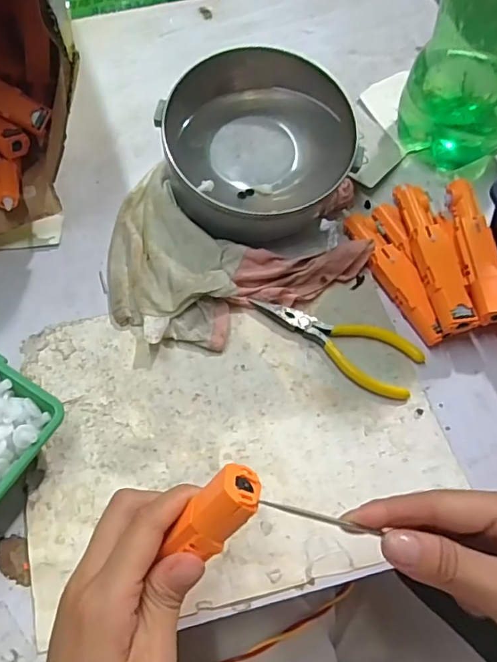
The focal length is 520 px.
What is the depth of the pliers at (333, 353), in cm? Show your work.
Edge pixels: (249, 301), (408, 390)
Real size across the line of sight ≈ 13.3 cm
Apparent size = √((408 - 249)² + (390 - 301)²) = 182 px
Distance = focal length · real size / apparent size = 520 · 13.3 / 182 = 38.0 cm
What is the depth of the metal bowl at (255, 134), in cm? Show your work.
Edge pixels: (154, 124), (357, 124)
Real size across the line of sight ≈ 16.3 cm
Apparent size = 357 - 154 = 203 px
Distance = focal length · real size / apparent size = 520 · 16.3 / 203 = 41.8 cm
